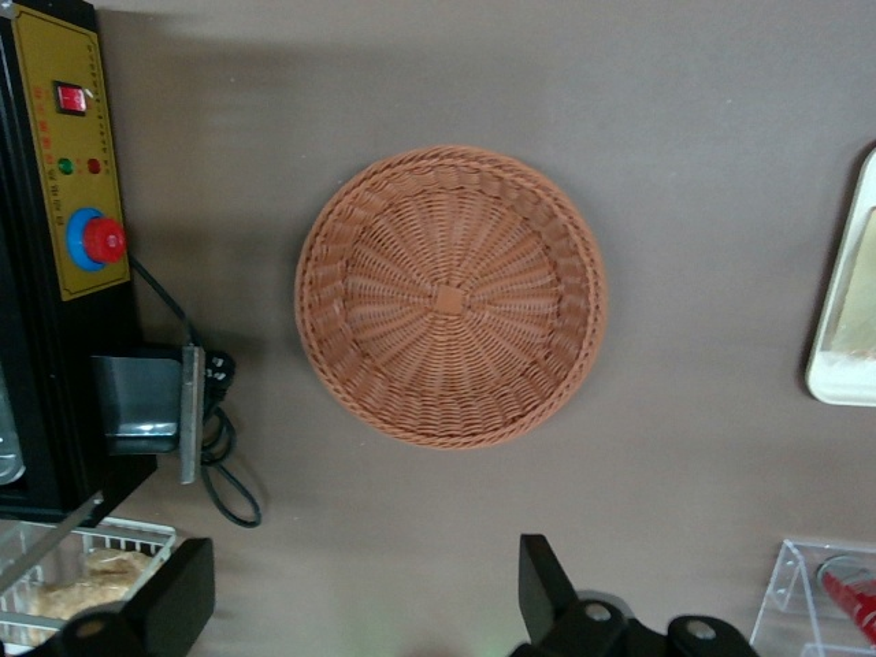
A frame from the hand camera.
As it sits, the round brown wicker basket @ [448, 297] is 6 cm tall.
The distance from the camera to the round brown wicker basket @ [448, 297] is 54 cm.
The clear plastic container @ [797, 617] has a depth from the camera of 64 cm.
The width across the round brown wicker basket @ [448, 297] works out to 29 cm.
